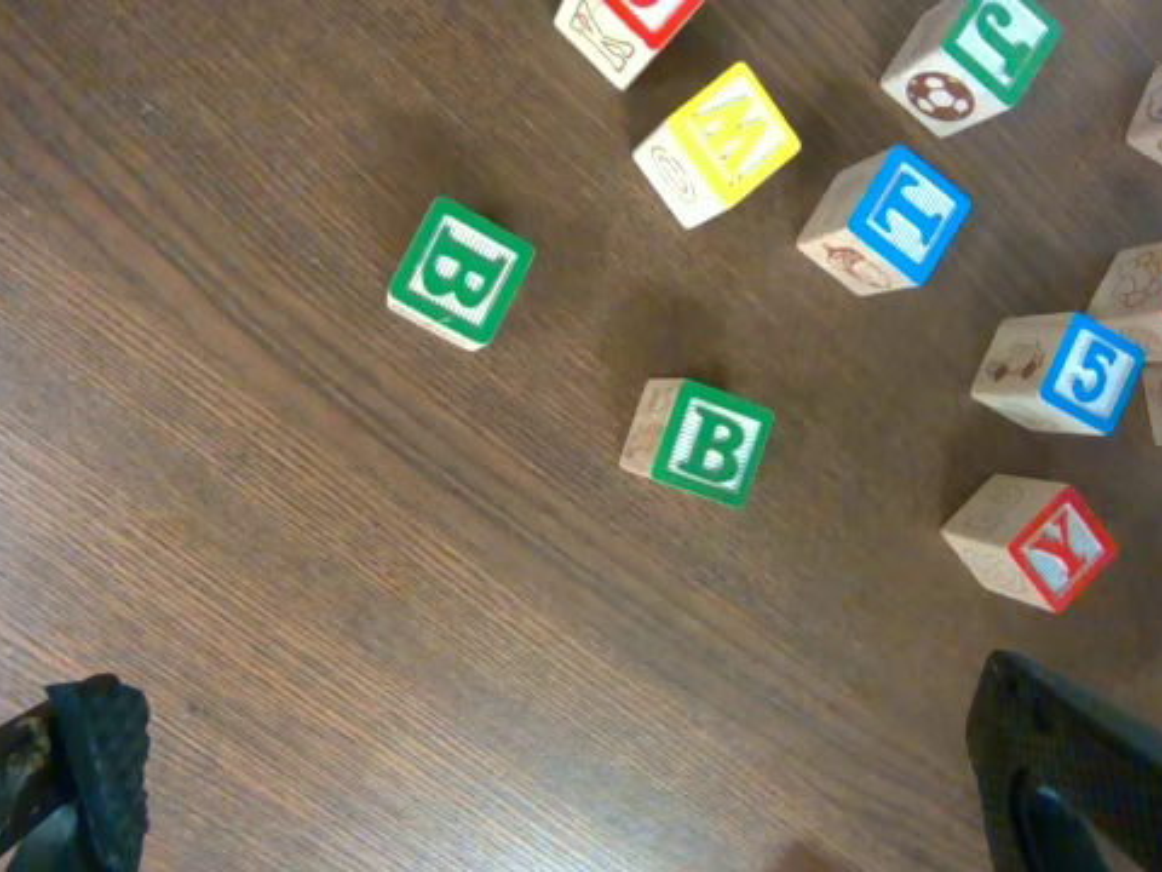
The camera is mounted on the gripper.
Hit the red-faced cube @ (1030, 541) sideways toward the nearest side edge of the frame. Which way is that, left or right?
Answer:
right
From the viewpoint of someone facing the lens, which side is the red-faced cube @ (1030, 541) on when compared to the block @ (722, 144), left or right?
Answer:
left
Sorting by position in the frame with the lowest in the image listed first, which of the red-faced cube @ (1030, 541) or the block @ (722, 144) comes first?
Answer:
the red-faced cube
